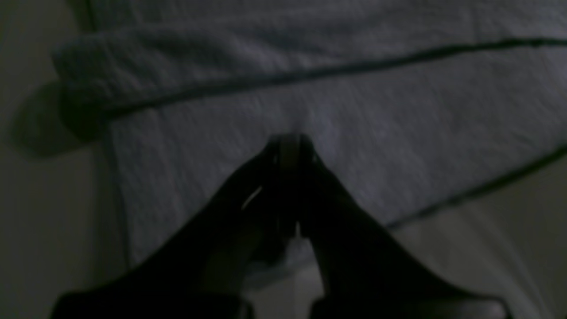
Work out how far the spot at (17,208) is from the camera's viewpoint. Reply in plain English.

The range from the camera to the spot at (17,208) is 118 millimetres.

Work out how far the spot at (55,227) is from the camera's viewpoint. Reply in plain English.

The range from the camera to the spot at (55,227) is 120 millimetres.

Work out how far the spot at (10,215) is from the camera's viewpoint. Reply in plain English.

The range from the camera to the spot at (10,215) is 117 millimetres.

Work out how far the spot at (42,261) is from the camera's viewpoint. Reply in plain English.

The range from the camera to the spot at (42,261) is 117 millimetres.

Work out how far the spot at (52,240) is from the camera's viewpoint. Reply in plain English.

The range from the camera to the spot at (52,240) is 119 millimetres.

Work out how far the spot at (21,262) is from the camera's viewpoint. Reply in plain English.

The range from the camera to the spot at (21,262) is 116 millimetres.

